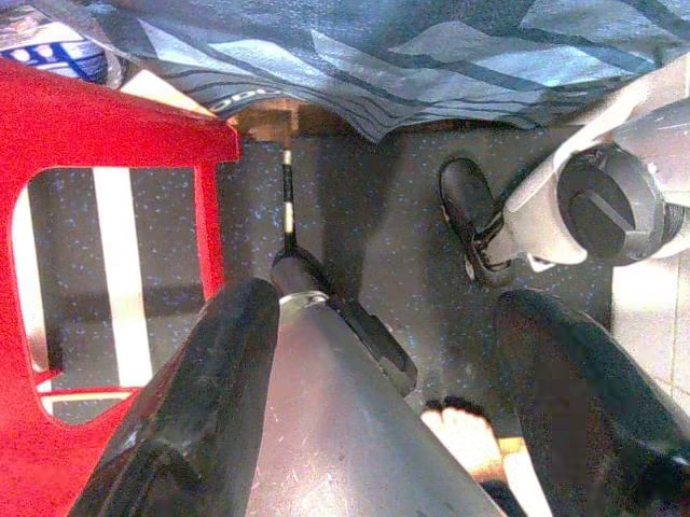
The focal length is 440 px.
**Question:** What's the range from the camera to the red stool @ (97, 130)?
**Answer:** 300 mm

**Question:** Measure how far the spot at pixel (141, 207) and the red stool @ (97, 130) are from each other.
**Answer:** 330 mm

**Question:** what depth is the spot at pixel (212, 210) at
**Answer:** 532 mm

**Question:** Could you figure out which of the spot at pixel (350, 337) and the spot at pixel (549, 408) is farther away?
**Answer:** the spot at pixel (350, 337)

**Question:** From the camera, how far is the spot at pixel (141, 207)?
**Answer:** 610 mm

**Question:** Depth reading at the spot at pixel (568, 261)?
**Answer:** 369 mm

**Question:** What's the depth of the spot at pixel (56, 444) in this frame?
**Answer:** 285 mm

